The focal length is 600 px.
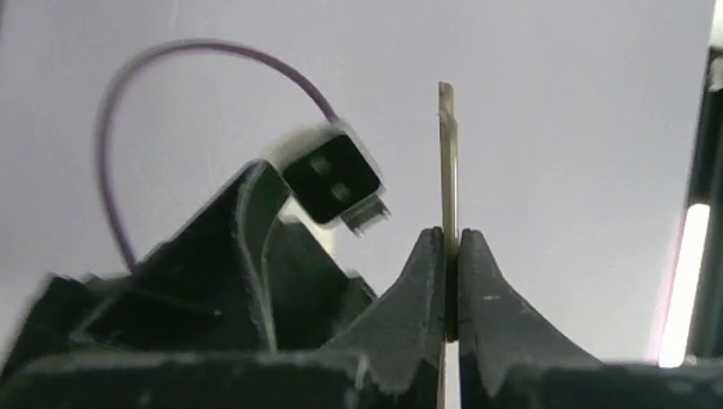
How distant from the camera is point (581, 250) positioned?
861 mm

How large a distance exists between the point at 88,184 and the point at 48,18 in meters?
0.20

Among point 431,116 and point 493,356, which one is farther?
point 431,116

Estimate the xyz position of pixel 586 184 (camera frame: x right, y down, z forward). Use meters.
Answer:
(0.333, -0.028, 0.852)

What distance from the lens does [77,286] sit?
1.241ft

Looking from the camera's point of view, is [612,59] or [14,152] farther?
[612,59]

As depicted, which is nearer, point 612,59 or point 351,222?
point 351,222

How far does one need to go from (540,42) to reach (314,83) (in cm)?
32.4

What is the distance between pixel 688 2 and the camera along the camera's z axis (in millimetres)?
837

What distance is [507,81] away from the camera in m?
0.83

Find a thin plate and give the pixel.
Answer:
(448, 165)

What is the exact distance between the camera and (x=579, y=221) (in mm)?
857

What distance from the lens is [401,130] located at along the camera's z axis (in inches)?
32.38

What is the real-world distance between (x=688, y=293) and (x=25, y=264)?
240.3 centimetres

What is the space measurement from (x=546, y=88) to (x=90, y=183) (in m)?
0.61

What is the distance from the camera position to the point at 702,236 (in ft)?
7.71

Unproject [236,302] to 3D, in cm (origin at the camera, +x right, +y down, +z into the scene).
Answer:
(-4.3, 3.4, 22.7)

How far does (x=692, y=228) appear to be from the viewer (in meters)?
2.39
